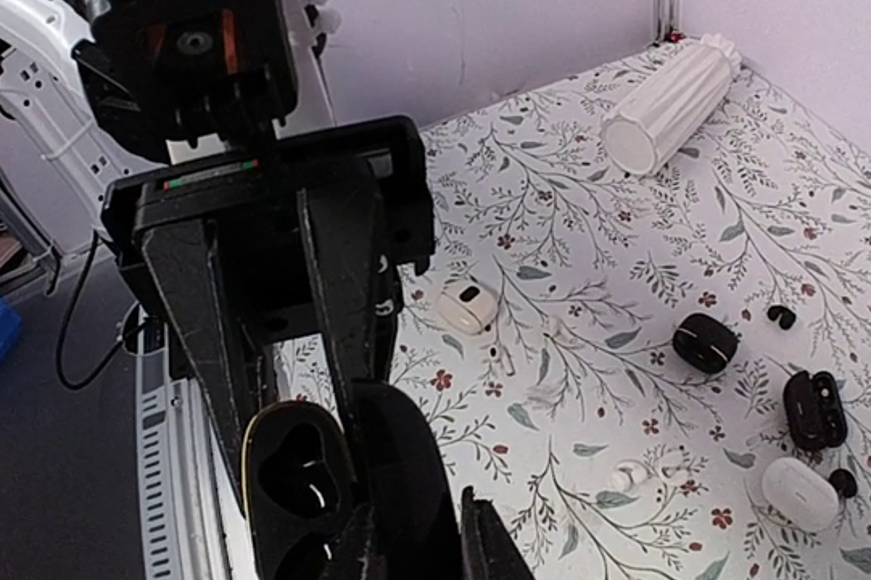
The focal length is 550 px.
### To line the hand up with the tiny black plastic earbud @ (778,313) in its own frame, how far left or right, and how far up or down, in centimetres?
Aligning the claw with the tiny black plastic earbud @ (778,313) in the gripper frame takes 31.6 centimeters to the right and 14.3 centimeters down.

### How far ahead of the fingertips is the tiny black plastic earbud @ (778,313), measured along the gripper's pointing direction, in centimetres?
The tiny black plastic earbud @ (778,313) is 27.9 centimeters ahead.

